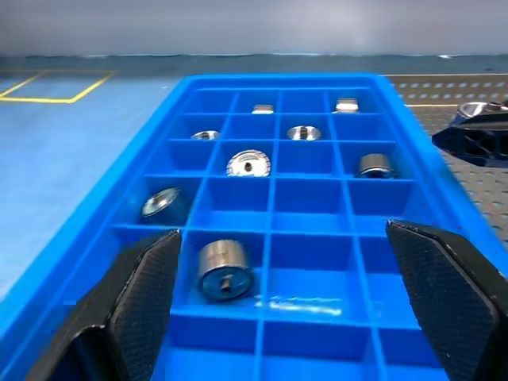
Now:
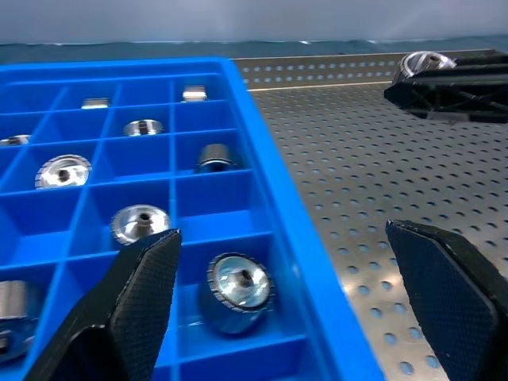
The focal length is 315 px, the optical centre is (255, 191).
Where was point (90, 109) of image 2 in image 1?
[260, 113]
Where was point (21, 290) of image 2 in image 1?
[238, 248]
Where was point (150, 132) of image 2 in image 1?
[309, 138]
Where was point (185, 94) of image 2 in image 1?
[338, 106]
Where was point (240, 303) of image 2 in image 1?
hidden
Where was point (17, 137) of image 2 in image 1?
[207, 133]
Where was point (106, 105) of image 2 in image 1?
[272, 111]
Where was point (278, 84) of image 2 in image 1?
[420, 100]
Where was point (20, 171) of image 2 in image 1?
[218, 159]
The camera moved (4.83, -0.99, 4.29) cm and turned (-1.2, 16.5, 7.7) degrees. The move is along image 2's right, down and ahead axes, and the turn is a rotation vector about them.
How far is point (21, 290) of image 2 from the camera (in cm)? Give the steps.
Match in image 1: (238, 248)
Lens distortion: small
Without the rotation = (238, 248) rotated by (1.2, -16.5, -7.7) degrees = (151, 252)
Parallax in x = 151 - 21 = 130 px
Pixels from centre = 151 - 255 = -104 px
Depth = (focal length * move right - pixels from centre * move ahead) / parallax = (315 * 4.83 - (-104) * 4.29) / 130 = (1521.45 - (-446.16)) / 130 = 1967.61 / 130 = 15.1 cm
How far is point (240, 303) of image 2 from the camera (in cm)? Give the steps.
Match in image 1: hidden, so can't triangulate
Depth ~ 15.1 cm
